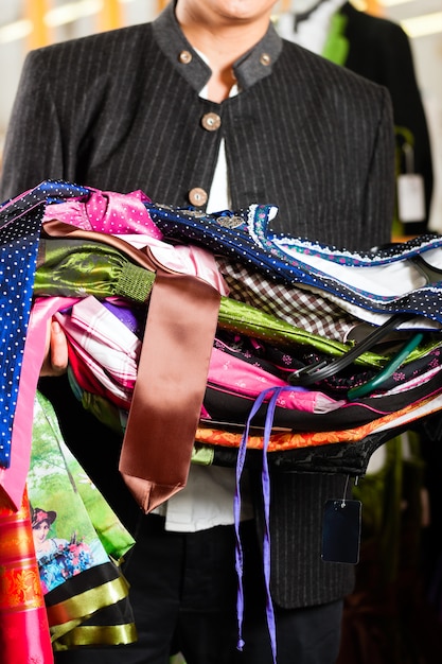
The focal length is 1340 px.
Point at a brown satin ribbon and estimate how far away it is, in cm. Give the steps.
Location: (164, 376)
Opposite edges: (147, 248), (166, 499)
Size in the image = √((166 − 147)² + (499 − 248)²) = 252 px
True size ≈ 25.0 cm
Depth = focal length × true size / size in the image = 1340 × 25.0 / 252 = 132.9 cm
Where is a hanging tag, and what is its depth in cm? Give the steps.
Location: (341, 529)
Opposite edges: (339, 561), (348, 477)
Size in the image = √((348 − 339)² + (561 − 477)²) = 84 px
True size ≈ 9.2 cm
Depth = focal length × true size / size in the image = 1340 × 9.2 / 84 = 146.8 cm
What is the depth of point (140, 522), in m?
1.607
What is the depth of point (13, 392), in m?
1.273
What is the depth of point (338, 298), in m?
1.378
